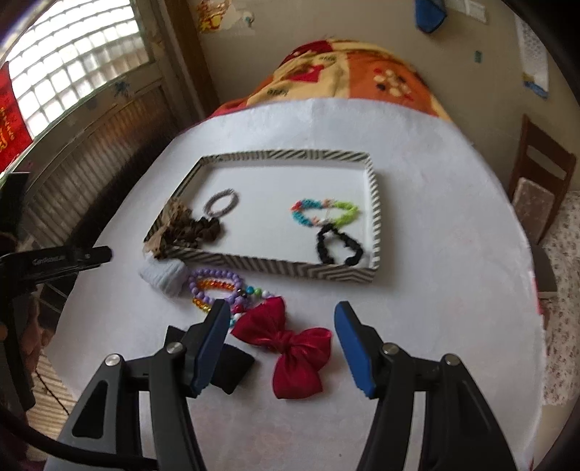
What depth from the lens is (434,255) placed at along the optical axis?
0.807ft

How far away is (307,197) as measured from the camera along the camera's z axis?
13.34 inches

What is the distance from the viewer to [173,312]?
10.34 inches

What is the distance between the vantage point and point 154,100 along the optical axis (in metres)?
0.542

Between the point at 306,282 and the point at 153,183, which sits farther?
the point at 153,183

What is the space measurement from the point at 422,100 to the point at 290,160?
0.428 meters

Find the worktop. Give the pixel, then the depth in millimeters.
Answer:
(435,254), 247 millimeters

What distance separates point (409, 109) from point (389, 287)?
16.90 inches

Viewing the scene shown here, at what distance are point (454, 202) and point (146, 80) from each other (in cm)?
88.7

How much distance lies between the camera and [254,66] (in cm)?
62.7

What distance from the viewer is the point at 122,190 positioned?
1.757 ft

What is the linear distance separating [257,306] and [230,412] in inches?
4.87

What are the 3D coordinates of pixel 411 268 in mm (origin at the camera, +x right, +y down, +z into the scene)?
(166, 26, 243)

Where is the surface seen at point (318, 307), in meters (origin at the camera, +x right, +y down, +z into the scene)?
(0.043, 0.067, 0.239)

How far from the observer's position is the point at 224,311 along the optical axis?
11.1cm

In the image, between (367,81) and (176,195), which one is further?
(367,81)

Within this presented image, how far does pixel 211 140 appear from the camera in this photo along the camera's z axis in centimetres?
49.0

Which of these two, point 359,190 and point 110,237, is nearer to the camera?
point 359,190
